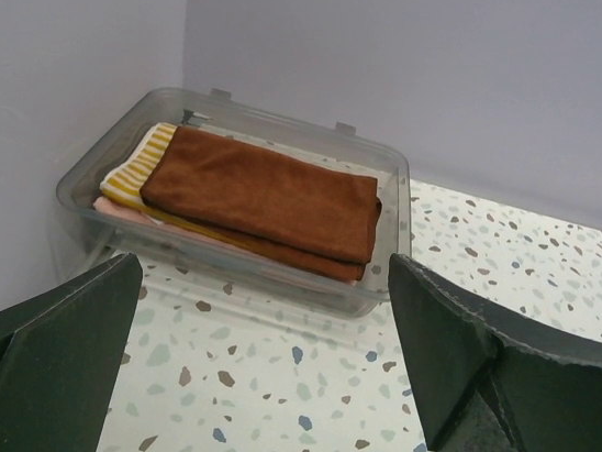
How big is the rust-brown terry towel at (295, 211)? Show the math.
True size ≈ 30.1 cm
Edge pixels: (152, 172), (375, 233)
Apparent size = sqrt((375 - 152)^2 + (233 - 172)^2) = 231 px
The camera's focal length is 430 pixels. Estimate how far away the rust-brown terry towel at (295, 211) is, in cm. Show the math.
Distance = focal length * true size / apparent size = 430 * 30.1 / 231 = 56.0 cm
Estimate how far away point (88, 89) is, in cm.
50.8
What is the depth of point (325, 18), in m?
0.676
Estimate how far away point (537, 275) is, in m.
0.654
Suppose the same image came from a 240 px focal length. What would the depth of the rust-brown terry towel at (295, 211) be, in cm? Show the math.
Distance = focal length * true size / apparent size = 240 * 30.1 / 231 = 31.3 cm
